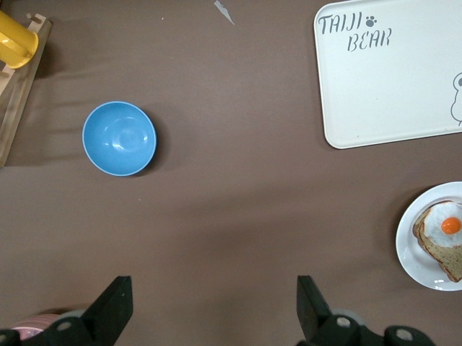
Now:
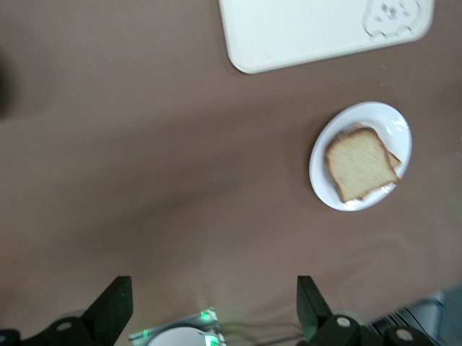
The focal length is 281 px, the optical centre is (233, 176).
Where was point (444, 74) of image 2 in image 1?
out of view
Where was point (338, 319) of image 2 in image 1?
on the gripper
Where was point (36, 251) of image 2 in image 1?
[146, 277]
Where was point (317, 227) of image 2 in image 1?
[404, 305]
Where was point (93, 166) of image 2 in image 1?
[203, 213]
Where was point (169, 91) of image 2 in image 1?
[271, 159]
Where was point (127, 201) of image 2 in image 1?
[224, 246]
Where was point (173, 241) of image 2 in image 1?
[256, 291]
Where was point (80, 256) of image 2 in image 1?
[177, 290]
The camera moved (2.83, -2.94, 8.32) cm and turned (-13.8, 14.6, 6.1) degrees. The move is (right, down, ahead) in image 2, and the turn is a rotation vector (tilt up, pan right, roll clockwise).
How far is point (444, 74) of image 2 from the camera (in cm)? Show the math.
Same point in image 1: out of view, so can't triangulate
Depth ~ 55.6 cm
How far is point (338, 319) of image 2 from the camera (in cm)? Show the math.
Same point in image 1: it moves with the camera, so can't triangulate
Depth ~ 10.5 cm
